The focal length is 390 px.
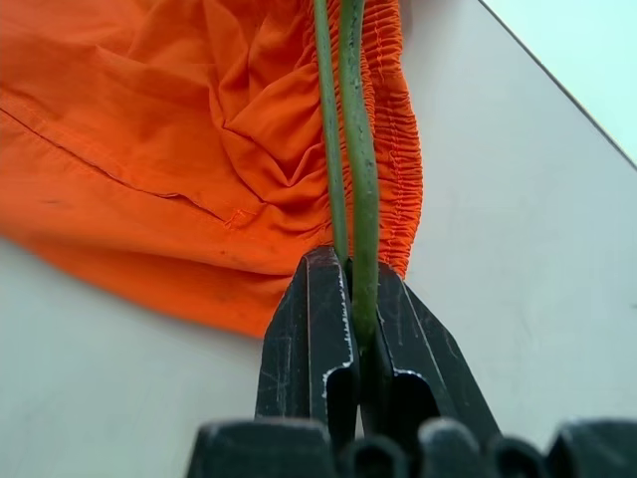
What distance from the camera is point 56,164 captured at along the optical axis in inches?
5.75

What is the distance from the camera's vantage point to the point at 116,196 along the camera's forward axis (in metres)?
0.14

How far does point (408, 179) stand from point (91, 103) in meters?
0.13

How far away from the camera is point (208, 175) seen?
0.447 ft

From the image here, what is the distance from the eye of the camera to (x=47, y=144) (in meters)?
0.15

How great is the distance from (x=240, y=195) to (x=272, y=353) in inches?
3.01

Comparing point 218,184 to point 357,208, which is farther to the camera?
point 218,184

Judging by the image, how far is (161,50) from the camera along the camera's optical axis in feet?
0.51

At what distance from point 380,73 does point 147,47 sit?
105 mm

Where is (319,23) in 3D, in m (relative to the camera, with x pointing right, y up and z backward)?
(0.002, 0.055, -0.101)

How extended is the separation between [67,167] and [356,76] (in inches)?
4.86

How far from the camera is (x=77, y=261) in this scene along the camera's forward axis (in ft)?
0.46

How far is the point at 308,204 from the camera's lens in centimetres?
11.5

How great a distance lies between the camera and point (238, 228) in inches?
4.84

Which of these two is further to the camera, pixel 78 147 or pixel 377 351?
pixel 78 147

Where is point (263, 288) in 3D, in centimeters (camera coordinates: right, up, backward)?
(-1.5, -1.5, -11.6)

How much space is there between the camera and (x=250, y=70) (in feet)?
0.45

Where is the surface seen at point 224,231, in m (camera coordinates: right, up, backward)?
(-0.028, 0.002, -0.124)

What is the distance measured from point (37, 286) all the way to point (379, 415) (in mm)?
142

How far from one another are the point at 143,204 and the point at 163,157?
2.0 cm
